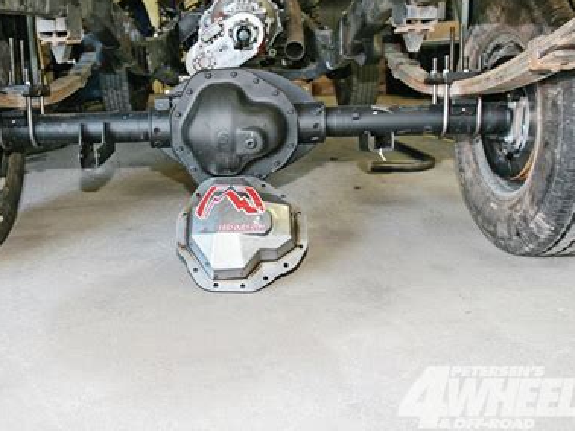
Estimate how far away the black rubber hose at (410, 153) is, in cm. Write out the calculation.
Edges: (365, 166), (436, 163)
Real size ≈ 29.4 cm
Apparent size = √((436 − 365)² + (166 − 163)²) = 71 px
Focal length ≈ 630 px
Distance from the camera = focal length × real size ÷ apparent size = 630 × 29.4 ÷ 71 = 260.9 cm
